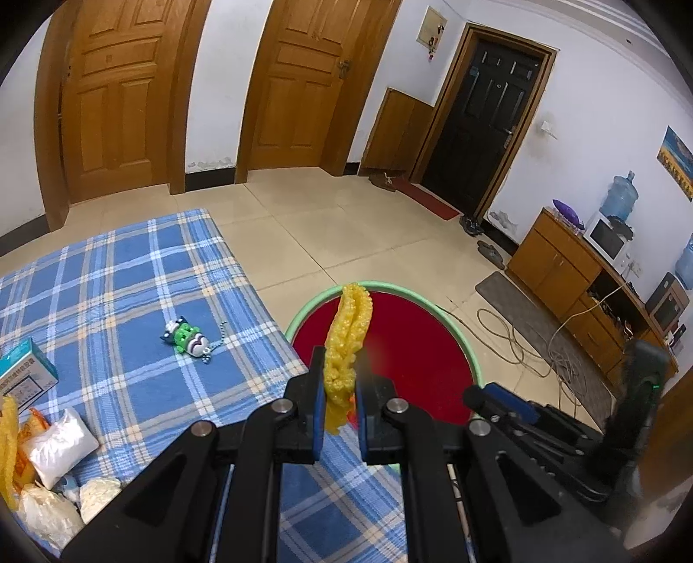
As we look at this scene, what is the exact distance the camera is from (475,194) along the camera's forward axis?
226.1cm

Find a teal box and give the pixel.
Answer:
[24, 375]

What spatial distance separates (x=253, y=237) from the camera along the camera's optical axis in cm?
124.9

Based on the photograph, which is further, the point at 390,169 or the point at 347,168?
the point at 390,169

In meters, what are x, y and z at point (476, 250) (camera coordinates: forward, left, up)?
(1.875, -1.033, 0.279)

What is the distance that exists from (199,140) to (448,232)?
188.4 centimetres

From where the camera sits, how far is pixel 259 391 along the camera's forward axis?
0.20 metres

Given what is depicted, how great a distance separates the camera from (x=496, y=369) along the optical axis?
3.356 ft

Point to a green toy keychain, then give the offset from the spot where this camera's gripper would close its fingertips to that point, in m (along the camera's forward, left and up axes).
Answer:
[189,340], offset (0.059, 0.127, -0.010)

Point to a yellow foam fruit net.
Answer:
(349, 342)

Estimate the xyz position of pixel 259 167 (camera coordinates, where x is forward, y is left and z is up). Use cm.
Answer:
(185.1, 65.5, 92.5)

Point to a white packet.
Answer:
(56, 446)

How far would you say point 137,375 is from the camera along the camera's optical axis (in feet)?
0.54

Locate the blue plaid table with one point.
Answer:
(108, 294)

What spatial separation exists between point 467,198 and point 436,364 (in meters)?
2.48

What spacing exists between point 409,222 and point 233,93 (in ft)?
4.86

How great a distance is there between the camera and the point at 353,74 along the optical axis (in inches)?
63.40

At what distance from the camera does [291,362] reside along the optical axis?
222 millimetres

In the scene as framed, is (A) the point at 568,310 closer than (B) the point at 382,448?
No

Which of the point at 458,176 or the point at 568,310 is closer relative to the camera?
the point at 568,310

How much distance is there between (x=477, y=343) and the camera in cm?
111.3

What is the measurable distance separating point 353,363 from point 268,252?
116.0 centimetres
